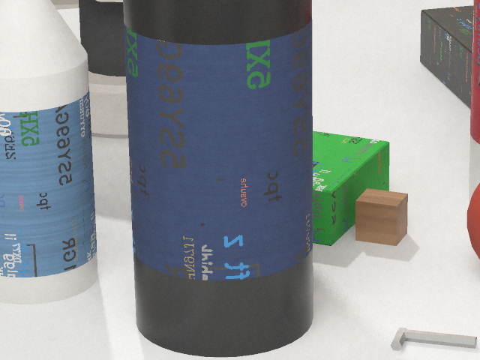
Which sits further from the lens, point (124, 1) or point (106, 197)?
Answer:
point (106, 197)
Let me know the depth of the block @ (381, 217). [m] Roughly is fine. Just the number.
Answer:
1.03
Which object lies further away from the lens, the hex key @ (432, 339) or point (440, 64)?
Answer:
point (440, 64)
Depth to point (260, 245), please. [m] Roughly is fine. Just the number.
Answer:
0.89
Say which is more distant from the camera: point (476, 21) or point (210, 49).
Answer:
point (476, 21)
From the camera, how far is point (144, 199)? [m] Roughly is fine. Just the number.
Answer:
0.90
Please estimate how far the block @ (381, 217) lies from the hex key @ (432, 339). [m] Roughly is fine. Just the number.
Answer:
0.13
